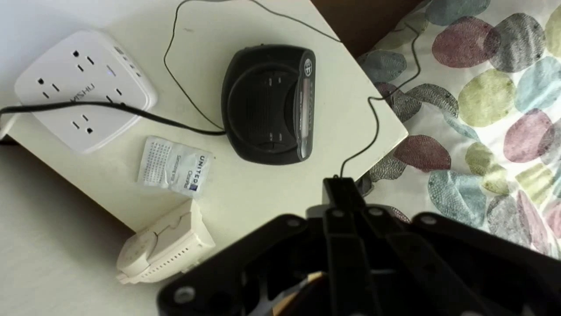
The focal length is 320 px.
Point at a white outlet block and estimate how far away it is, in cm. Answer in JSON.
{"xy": [85, 89], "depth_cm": 32.3}
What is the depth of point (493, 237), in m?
0.109
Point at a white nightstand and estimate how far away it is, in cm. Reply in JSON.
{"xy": [245, 192], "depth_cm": 41.8}
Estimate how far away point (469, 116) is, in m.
0.724
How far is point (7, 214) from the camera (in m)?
0.334
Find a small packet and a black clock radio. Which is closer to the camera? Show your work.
Small packet: at (175, 166), depth ≈ 39.0 cm
Black clock radio: at (267, 105), depth ≈ 34.8 cm
Compare the depths: 34.8 < 39.0
Closer to the camera: black clock radio
